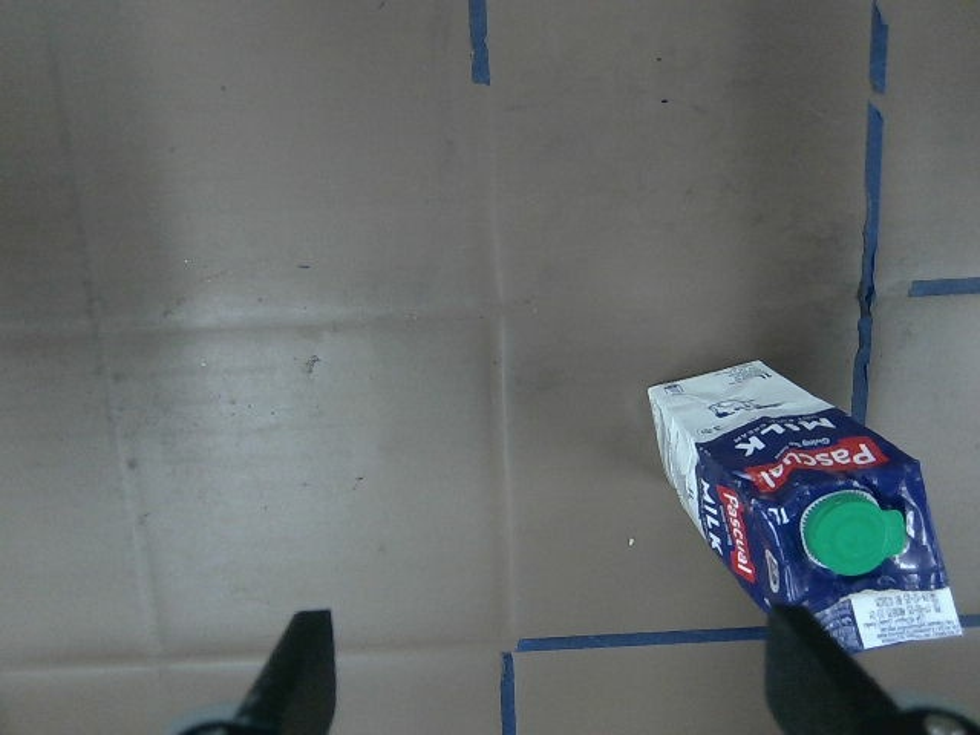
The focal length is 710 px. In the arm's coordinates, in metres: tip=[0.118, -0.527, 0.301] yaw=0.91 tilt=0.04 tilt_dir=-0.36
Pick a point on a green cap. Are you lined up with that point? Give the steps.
Green cap: pixel (849, 535)
Where the gripper would land: (507, 388)
Offset right in the image ~ 0.128 m
Offset up in the image ~ -0.027 m
Image right, in the arm's axes = (cos(yaw), sin(yaw)) = (cos(0.91), sin(0.91)) = (0.614, 0.790)
Image up, in the arm's axes = (-sin(yaw), cos(yaw)) = (-0.790, 0.614)
Move = offset right * image right + offset up * image up = 0.128 * (0.614, 0.790) + (-0.027) * (-0.790, 0.614) = (0.100, 0.085) m
Target = tip + move = (0.118, -0.527) + (0.100, 0.085) = (0.218, -0.442) m
Length of the move = sqrt(0.100**2 + 0.085**2) = 0.131 m
Lined up (within 0.02 m)? 0.131 >= 0.02, so no
